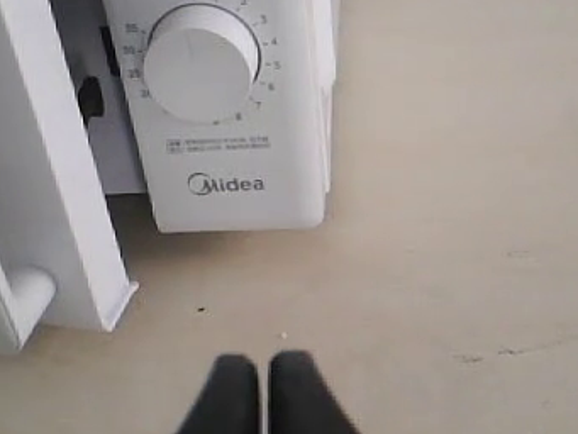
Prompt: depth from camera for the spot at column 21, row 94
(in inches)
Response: about 11.2 in

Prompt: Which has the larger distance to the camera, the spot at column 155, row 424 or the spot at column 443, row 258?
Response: the spot at column 443, row 258

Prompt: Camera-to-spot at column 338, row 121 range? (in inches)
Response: about 20.1 in

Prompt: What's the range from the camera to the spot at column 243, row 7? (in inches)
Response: about 12.8 in

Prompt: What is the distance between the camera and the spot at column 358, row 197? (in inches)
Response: about 17.6 in

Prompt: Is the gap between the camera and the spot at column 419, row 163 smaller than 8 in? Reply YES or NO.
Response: NO

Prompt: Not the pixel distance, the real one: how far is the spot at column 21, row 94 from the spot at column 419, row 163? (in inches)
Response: about 9.7 in

